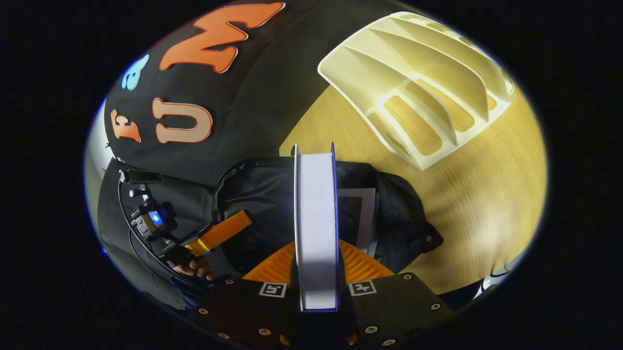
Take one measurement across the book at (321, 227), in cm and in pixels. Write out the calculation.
Physical span ≈ 3.4 cm
Opposite edges: (294, 228), (338, 227)
Apparent span = √((338 − 294)² + (228 − 227)²) = 44 px
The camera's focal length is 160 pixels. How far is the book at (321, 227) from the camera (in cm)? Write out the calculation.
Distance = focal length × physical span ÷ apparent span = 160 × 3.4 ÷ 44 = 12.4 cm
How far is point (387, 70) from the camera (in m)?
0.209
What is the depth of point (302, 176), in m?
0.127
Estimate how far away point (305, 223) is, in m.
0.117
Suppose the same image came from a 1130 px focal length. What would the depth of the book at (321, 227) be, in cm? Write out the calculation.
Distance = focal length × physical span ÷ apparent span = 1130 × 3.4 ÷ 44 = 87.3 cm
